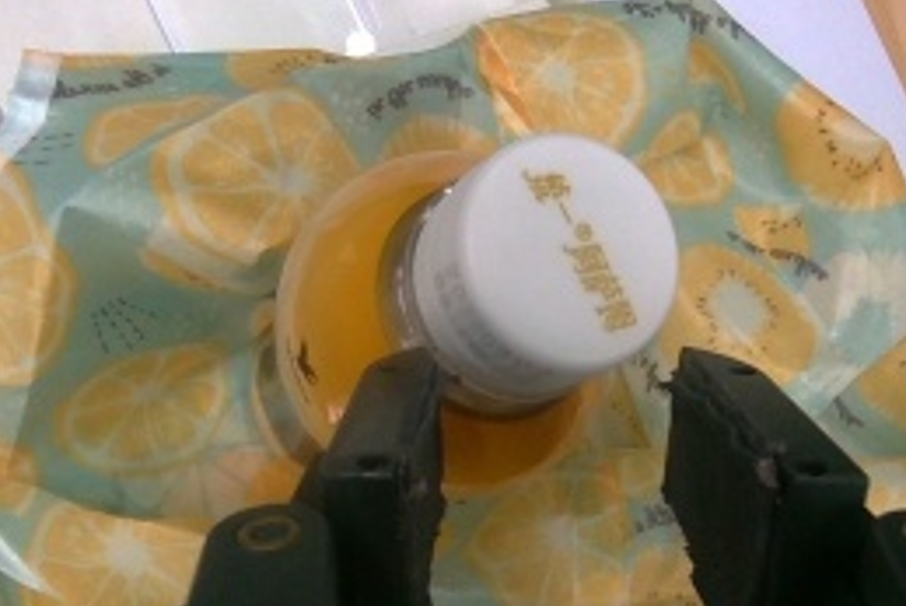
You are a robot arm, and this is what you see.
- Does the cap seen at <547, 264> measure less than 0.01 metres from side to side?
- no
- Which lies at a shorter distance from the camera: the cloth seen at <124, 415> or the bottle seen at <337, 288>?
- the bottle
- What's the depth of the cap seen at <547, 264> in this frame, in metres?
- 0.078 metres
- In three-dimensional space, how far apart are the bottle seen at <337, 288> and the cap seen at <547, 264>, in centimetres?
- 4.8 centimetres
